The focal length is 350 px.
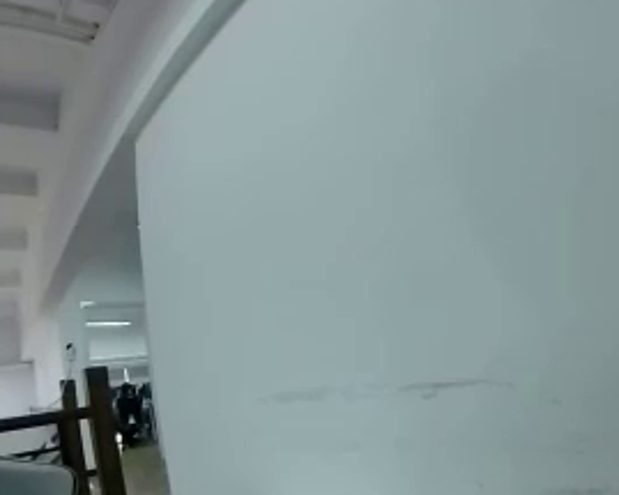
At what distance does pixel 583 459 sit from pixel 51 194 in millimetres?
3523

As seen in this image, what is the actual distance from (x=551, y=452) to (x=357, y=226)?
43.7 centimetres

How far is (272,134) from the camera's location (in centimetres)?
78.1

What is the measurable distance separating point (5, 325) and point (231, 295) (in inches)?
206.69

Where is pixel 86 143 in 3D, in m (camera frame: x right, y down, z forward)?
(-1.232, -0.663, 1.826)

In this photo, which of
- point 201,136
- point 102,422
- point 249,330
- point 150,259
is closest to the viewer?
point 249,330

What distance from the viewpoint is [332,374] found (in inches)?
23.08

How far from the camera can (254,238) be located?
77.6 centimetres

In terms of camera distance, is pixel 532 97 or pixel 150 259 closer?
pixel 532 97

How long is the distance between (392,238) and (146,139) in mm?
1116

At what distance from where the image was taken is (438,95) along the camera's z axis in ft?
1.768

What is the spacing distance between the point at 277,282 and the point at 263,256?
0.072m

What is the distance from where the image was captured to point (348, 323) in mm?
582

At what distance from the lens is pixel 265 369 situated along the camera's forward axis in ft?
2.285

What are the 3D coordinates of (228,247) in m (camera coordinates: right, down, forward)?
(-0.191, -0.004, 0.836)

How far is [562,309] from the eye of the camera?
38.3 cm

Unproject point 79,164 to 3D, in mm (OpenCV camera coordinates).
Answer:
(-1335, -573, 1899)

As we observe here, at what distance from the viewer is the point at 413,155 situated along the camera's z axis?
0.554m

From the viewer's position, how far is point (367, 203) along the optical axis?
0.597 meters

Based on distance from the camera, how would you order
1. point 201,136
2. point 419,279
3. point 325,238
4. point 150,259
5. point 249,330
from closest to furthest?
point 419,279 → point 325,238 → point 249,330 → point 201,136 → point 150,259

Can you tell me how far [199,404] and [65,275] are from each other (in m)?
2.439

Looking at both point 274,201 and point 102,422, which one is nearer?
point 274,201

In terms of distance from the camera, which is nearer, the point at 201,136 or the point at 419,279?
the point at 419,279
